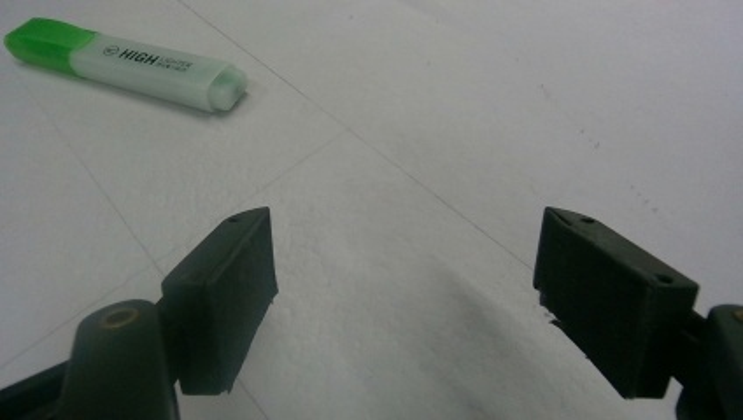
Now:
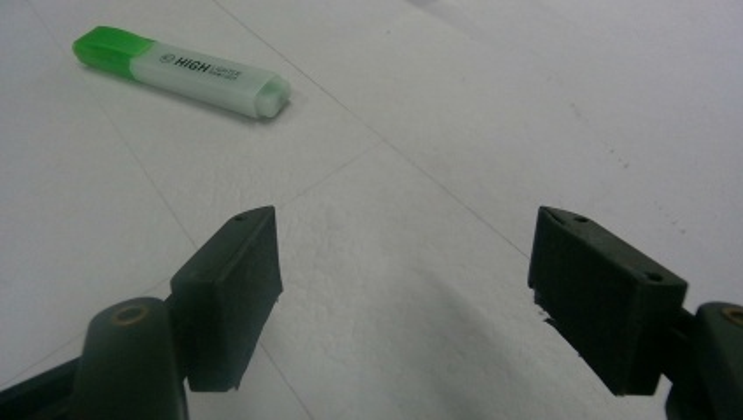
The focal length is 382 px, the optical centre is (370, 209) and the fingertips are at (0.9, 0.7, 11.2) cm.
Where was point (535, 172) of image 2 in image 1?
[505, 156]
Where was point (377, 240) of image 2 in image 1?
[342, 235]
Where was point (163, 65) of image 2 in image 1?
[107, 58]
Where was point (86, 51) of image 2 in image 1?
[21, 46]
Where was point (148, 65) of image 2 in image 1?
[90, 59]
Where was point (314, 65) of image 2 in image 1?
[272, 54]
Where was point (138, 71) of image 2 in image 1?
[80, 65]
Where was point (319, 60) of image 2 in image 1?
[278, 48]
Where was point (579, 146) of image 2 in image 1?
[549, 127]
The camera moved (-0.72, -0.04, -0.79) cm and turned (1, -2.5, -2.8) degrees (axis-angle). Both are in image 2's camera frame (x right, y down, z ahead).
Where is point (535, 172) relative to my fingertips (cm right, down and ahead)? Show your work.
In image 1: (505, 156)
Lens distortion: small
Without the rotation = (505, 156) rotated by (-1, 2.5, 2.8) degrees = (526, 169)
Parallax in x = 526 − 535 = -9 px, too small to triangulate
Estimated depth ≈ 16.7 cm
Right of the camera = (x − centre x) × depth ÷ focal length = (535 − 370) × 16.7 ÷ 382 = 7.2 cm
Down from the camera = (y − centre y) × depth ÷ focal length = (172 − 209) × 16.7 ÷ 382 = -1.6 cm
Offset = (right, down, depth) − fingertips = (7.2, -1.6, 16.7) − (0.9, 0.7, 11.2) = (6.3, -2.3, 5.5) cm
Would the fingertips close on that exact spot? no
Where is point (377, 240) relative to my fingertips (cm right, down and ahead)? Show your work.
In image 1: (342, 235)
Lens distortion: small
Without the rotation = (342, 235) rotated by (-1, 2.5, 2.8) degrees = (357, 241)
Parallax in x = 357 − 377 = -20 px
Pixels from centre = 357 − 370 = -13 px
Depth = (focal length × move right − pixels from centre × move ahead) ÷ parallax = (382 × (-0.72) − (-13) × (-0.79)) ÷ (-20) = (-275.04 − 10.27) ÷ (-20) = -285.31 ÷ (-20) = 14.3 cm
Right of the camera = (x − centre x) × depth ÷ focal length = (377 − 370) × 14.3 ÷ 382 = 0.3 cm
Down from the camera = (y − centre y) × depth ÷ focal length = (240 − 209) × 14.3 ÷ 382 = 1.2 cm
Offset = (right, down, depth) − fingertips = (0.3, 1.2, 14.3) − (0.9, 0.7, 11.2) = (-0.6, 0.5, 3.1) cm
Would the fingertips close on that exact spot? no
